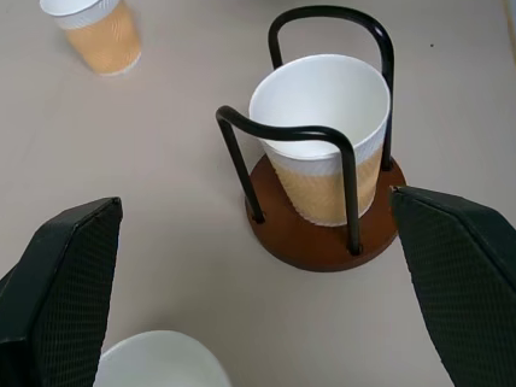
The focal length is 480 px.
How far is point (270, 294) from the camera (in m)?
0.283
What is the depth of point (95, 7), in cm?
38.3
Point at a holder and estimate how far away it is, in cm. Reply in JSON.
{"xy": [308, 256], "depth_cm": 28.0}
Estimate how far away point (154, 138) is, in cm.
38.0
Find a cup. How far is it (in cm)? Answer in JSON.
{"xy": [84, 3], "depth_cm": 41.4}
